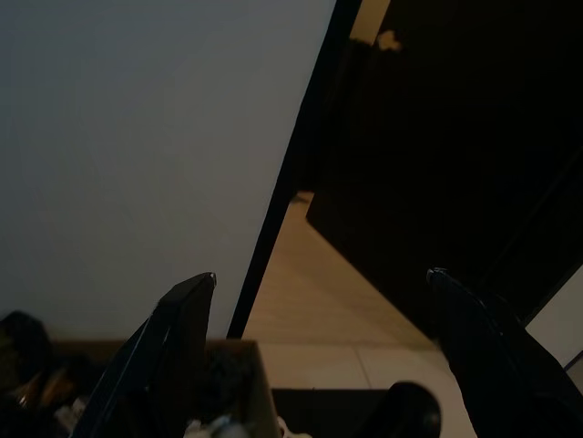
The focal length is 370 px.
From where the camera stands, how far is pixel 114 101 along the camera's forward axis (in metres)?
0.458

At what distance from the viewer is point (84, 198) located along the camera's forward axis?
511mm

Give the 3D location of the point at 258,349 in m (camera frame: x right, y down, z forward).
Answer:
(-0.052, 0.259, 0.699)

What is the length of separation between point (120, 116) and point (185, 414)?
457 millimetres

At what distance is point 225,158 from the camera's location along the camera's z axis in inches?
20.74

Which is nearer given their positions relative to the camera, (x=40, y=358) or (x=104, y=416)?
(x=104, y=416)

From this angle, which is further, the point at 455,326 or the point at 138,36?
the point at 138,36

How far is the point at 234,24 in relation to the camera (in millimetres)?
442

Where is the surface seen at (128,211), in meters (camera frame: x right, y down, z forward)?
(-0.227, -0.004, 0.534)

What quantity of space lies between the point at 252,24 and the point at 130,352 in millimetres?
454

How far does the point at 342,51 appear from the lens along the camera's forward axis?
489 millimetres

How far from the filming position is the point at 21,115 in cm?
44.4

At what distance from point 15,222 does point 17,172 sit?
3.04 inches

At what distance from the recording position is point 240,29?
44.7 centimetres

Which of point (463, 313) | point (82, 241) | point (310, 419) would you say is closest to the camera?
point (463, 313)

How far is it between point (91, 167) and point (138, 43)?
0.174m

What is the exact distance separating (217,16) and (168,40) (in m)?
0.064

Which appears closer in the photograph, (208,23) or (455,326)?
(455,326)

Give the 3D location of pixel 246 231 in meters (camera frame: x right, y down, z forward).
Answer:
(-0.063, 0.028, 0.598)

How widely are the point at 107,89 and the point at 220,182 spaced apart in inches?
7.35

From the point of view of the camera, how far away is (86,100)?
45.1 centimetres

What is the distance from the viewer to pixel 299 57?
0.481 metres

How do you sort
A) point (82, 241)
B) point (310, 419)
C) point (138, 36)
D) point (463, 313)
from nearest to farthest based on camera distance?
1. point (463, 313)
2. point (138, 36)
3. point (82, 241)
4. point (310, 419)
